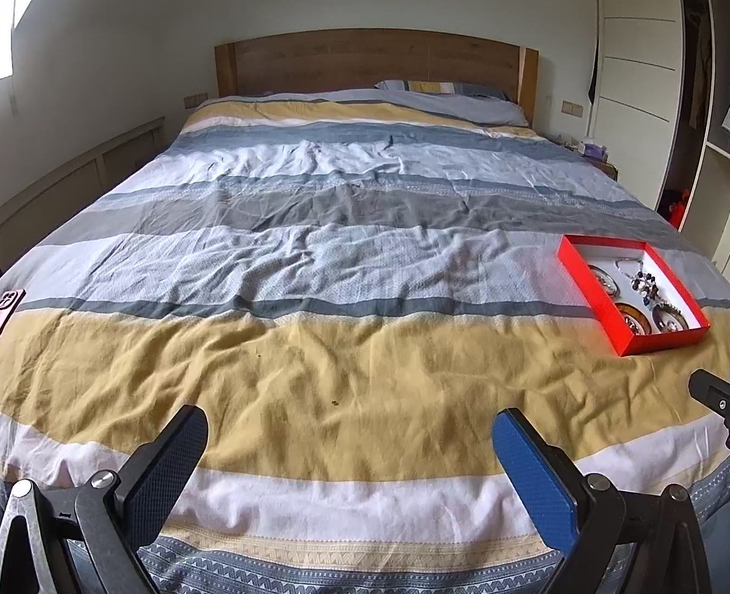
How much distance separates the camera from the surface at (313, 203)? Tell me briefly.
About 568 mm from the camera.
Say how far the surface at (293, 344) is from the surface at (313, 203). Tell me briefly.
My estimate is 333 mm.
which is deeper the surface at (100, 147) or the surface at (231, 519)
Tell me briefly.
The surface at (100, 147) is farther.
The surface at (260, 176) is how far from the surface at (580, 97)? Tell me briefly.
That's roughly 2135 mm.
